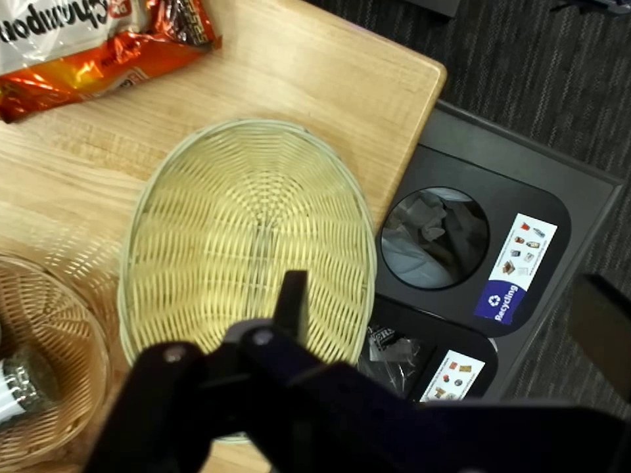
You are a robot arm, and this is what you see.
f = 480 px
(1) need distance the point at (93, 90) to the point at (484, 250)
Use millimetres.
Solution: 698
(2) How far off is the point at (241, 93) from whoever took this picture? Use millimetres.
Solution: 340
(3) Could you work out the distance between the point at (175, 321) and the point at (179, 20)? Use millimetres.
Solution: 211
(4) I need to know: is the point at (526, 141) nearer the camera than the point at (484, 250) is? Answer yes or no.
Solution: No
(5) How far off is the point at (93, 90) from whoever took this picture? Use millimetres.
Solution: 319
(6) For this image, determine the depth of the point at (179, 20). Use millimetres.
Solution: 305
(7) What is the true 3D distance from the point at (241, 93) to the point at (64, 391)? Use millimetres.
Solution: 266
